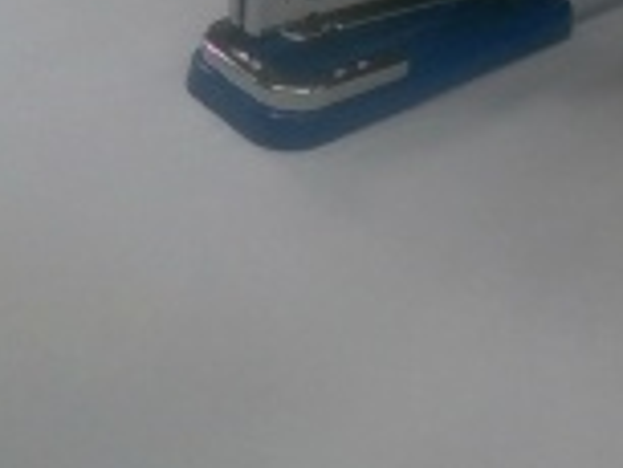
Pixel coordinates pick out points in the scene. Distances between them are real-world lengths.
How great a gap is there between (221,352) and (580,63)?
178 millimetres

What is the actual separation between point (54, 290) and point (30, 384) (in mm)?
30

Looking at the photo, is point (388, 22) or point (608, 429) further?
point (388, 22)

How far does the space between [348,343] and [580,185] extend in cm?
9.3

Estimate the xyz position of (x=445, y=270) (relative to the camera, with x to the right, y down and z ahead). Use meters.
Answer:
(0.033, 0.010, 0.223)

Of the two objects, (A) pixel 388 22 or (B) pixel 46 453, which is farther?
(A) pixel 388 22

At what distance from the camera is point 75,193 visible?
0.24 meters

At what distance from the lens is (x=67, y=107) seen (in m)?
0.27

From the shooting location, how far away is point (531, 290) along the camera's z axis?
219mm

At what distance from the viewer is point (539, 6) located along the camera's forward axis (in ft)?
1.03

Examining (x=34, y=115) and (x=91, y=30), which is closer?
(x=34, y=115)

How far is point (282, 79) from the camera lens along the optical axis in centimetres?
25.8

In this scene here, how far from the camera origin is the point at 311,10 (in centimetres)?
26.4

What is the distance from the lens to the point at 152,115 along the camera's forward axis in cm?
27.1

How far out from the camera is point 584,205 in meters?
0.25

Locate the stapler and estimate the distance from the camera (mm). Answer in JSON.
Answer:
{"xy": [417, 38], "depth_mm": 285}

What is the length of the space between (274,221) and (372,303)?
3.8cm

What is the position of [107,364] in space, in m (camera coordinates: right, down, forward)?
(-0.045, 0.029, 0.192)
